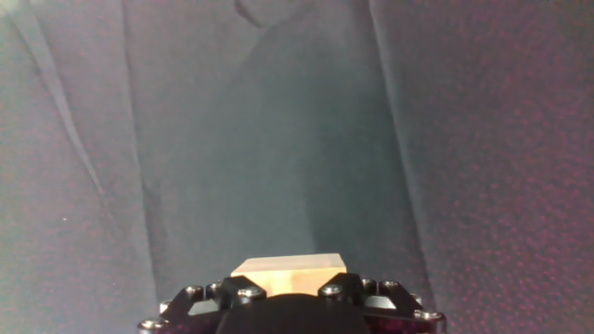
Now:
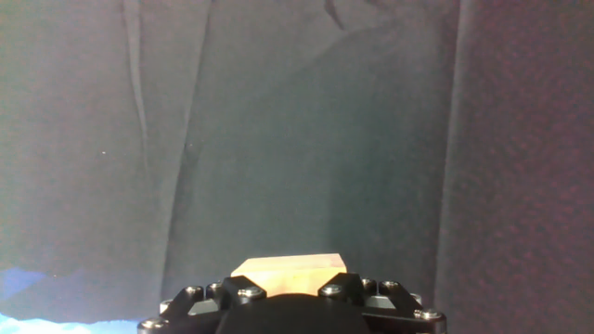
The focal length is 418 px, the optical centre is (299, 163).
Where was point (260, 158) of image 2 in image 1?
[223, 176]
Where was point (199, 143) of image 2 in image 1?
[158, 177]
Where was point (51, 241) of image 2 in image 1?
[36, 312]
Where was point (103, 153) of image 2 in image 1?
[65, 211]
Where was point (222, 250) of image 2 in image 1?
[208, 277]
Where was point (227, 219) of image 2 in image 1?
[206, 244]
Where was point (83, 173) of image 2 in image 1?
[49, 236]
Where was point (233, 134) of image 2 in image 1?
[190, 159]
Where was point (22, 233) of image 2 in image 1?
[5, 311]
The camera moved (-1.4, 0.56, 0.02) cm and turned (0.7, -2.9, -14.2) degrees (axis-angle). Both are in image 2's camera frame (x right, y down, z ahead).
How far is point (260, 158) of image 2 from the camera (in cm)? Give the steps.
Same point in image 1: (223, 176)
Lens distortion: small
Without the rotation = (223, 176) rotated by (-0.7, 2.9, 14.2) degrees = (243, 165)
Shift in x = 243 - 260 = -17 px
Pixels from centre = 243 - 299 = -56 px
Depth = (focal length * move right - pixels from centre * move ahead) / shift = (418 * (-1.4) - (-56) * 0.02) / (-17) = (-585.2 - (-1.12)) / (-17) = -584.08 / (-17) = 34.4 cm
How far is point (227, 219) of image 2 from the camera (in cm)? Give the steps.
Same point in image 1: (206, 244)
Lens distortion: small
Without the rotation = (206, 244) rotated by (-0.7, 2.9, 14.2) degrees = (210, 226)
Shift in x = 210 - 227 = -17 px
Pixels from centre = 210 - 299 = -89 px
Depth = (focal length * move right - pixels from centre * move ahead) / shift = (418 * (-1.4) - (-89) * 0.02) / (-17) = (-585.2 - (-1.78)) / (-17) = -583.42 / (-17) = 34.3 cm
